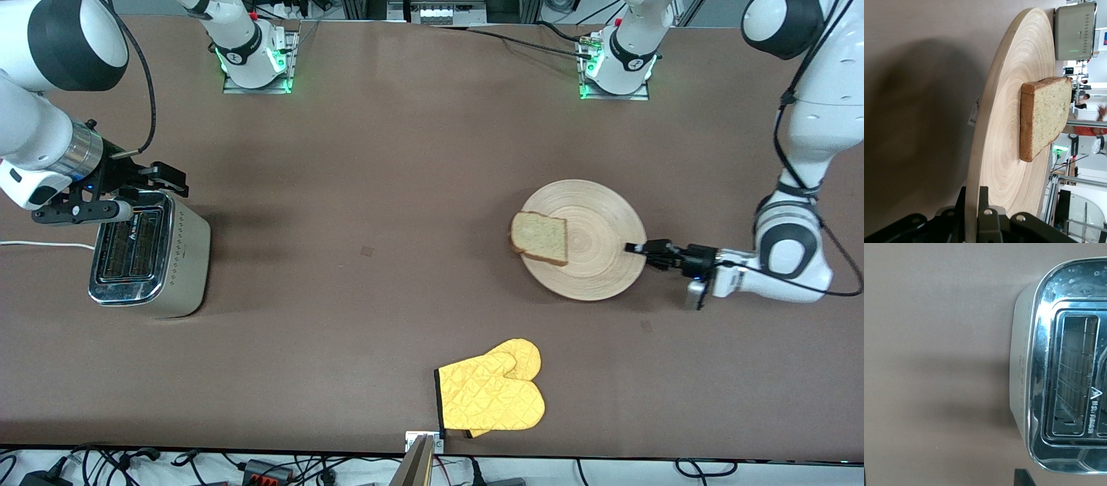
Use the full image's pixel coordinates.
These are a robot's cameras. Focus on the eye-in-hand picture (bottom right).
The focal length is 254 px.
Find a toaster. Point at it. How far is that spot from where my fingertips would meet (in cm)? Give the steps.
Where the fingertips would meet: pixel (942, 474), depth ~ 16.4 cm
Toaster: pixel (1094, 365), depth ~ 28.1 cm
Ahead = object depth - fingertip depth = 28.1 - 16.4 = 11.7 cm
Right of the fingertips ~ 16.3 cm
Down from the fingertips ~ -7.9 cm
Straight-line distance = sqrt(ahead**2 + right**2 + down**2) = sqrt(11.7**2 + 16.3**2 + (-7.9)**2) = 21.6 cm
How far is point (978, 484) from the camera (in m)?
0.530
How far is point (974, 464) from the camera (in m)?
0.519
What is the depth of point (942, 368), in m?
0.477
